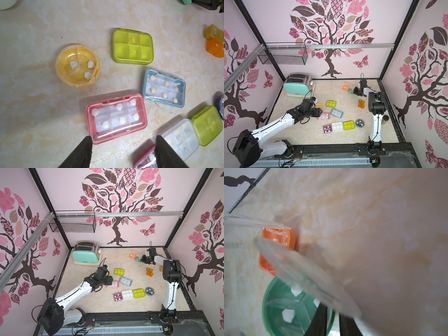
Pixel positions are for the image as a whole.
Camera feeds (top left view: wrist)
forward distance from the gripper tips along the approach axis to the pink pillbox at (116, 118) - 80 mm
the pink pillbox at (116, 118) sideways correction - left by 10 mm
